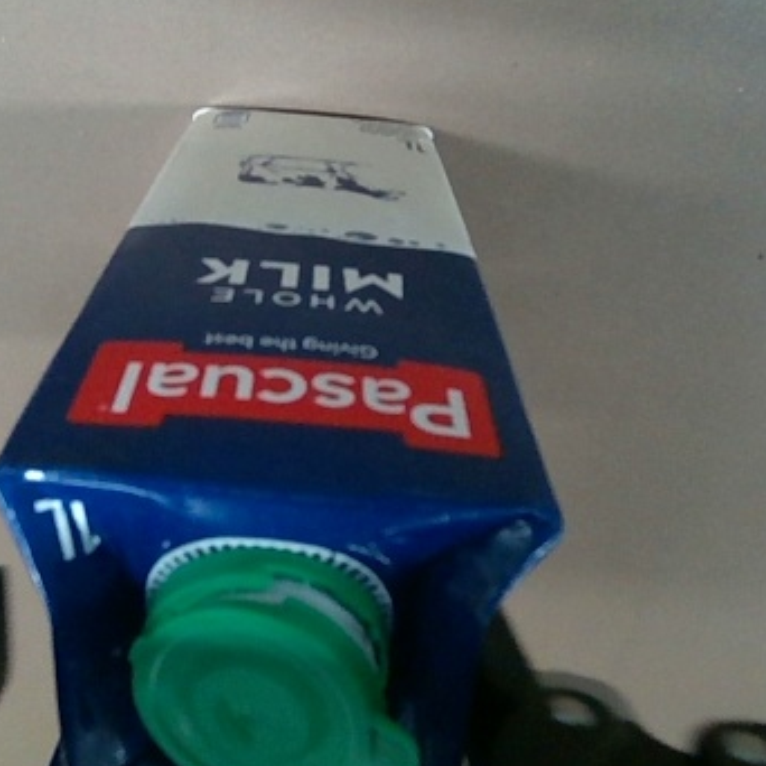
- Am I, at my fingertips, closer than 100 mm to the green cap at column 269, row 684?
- yes
